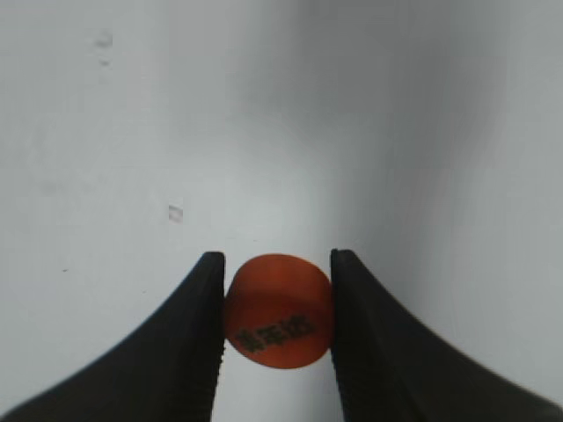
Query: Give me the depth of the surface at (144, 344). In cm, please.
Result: 7.6 cm.
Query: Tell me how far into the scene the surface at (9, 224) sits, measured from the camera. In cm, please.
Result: 21.4 cm.
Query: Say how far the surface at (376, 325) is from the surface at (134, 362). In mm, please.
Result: 43 mm.
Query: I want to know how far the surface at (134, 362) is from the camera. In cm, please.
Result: 7.0 cm.
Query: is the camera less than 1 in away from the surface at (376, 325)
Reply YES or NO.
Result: NO.
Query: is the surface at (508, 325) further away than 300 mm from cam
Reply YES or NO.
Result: NO.
